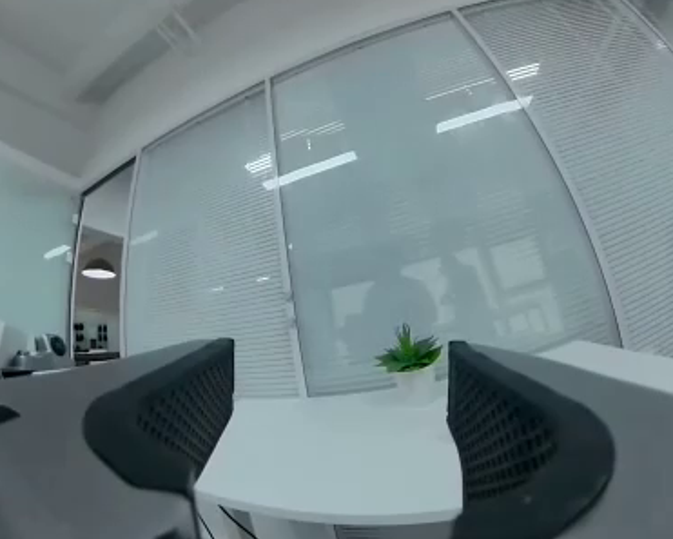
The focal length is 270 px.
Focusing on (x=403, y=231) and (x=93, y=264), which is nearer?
(x=403, y=231)

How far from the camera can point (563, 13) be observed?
2.385 ft

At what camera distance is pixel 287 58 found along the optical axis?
3.847ft

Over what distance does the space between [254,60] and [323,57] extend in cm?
45.6

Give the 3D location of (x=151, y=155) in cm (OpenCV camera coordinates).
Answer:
(-120.0, -68.4, 145.9)

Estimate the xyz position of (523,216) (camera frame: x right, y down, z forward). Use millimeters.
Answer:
(615, -150, 790)

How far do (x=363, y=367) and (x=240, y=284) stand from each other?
57.3 cm

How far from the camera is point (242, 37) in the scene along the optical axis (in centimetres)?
133.9

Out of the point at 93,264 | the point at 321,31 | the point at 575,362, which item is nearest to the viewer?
the point at 575,362

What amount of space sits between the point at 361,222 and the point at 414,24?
1.049 m

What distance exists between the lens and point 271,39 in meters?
1.245

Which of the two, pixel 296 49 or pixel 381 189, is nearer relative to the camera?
pixel 381 189

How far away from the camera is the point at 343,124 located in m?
1.039

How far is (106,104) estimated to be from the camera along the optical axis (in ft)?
6.184

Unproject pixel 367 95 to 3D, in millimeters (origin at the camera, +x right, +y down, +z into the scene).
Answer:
(135, -742, 1019)

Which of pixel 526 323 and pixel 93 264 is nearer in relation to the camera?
pixel 526 323

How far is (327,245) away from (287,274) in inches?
7.28

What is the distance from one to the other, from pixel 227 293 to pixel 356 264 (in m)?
0.553

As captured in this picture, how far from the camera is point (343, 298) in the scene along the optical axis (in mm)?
957

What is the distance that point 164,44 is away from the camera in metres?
1.592

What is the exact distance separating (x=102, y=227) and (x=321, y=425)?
2.133 metres

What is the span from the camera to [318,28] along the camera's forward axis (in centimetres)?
114.4

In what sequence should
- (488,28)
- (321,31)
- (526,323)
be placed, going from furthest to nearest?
(321,31)
(488,28)
(526,323)
